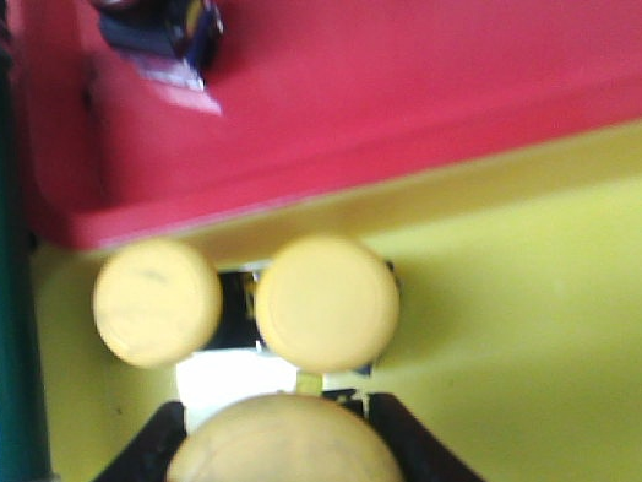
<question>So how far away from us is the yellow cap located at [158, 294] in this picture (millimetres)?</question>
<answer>About 173 mm.</answer>
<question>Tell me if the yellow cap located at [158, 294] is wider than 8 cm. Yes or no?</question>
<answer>No.</answer>
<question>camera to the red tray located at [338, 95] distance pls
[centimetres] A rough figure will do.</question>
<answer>About 25 cm.</answer>
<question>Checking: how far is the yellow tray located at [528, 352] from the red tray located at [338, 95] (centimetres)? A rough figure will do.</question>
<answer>About 12 cm.</answer>
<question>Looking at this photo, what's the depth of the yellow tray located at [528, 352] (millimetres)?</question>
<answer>About 218 mm.</answer>
